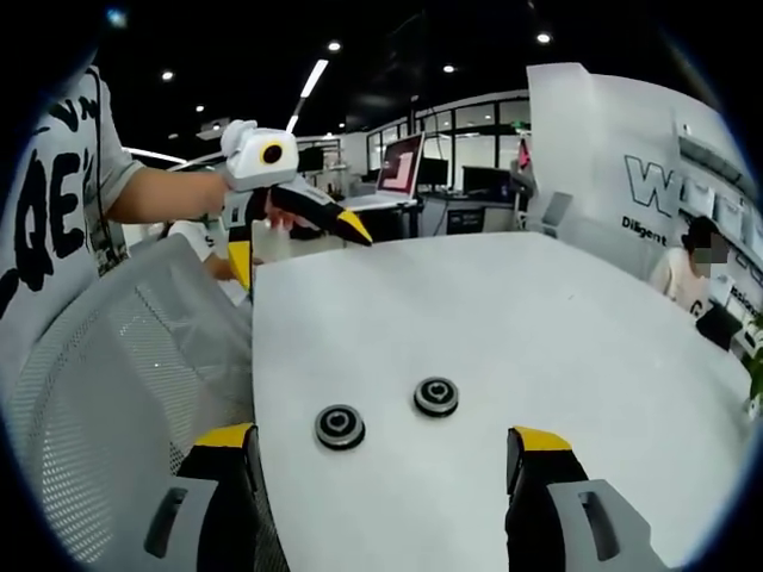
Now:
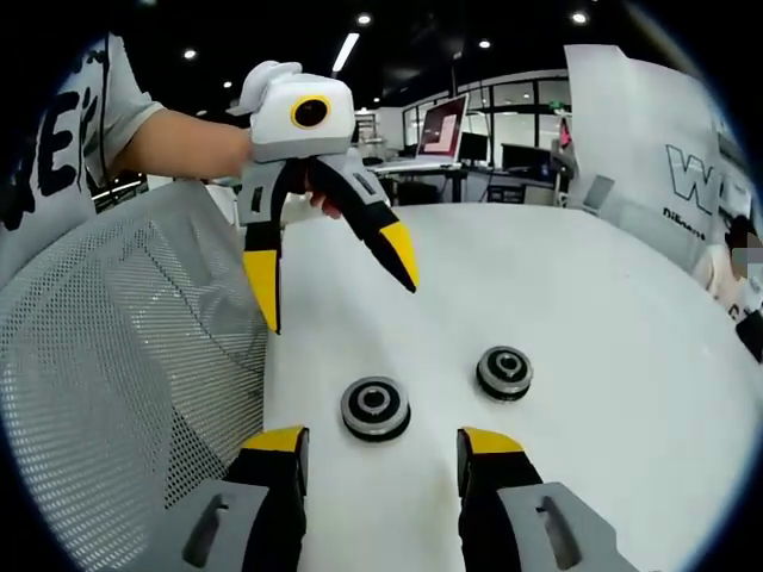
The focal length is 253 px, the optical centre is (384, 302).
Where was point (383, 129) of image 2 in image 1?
[347, 155]
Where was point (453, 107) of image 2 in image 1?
[411, 144]
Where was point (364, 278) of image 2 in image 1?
[326, 321]
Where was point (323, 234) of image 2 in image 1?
[290, 276]
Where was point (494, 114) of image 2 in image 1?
[455, 137]
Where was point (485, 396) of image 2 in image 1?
[422, 415]
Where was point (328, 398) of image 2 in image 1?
[303, 420]
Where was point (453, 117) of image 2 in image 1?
[410, 154]
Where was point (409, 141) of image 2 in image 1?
[372, 165]
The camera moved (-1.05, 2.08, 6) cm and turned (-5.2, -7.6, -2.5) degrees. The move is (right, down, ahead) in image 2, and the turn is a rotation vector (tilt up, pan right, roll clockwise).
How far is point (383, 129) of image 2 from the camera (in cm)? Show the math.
In image 1: (347, 155)
Lens distortion: too large to triangulate
Depth: about 392.1 cm
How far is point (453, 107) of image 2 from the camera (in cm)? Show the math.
In image 1: (411, 144)
Lens distortion: too large to triangulate
Depth: about 58.8 cm
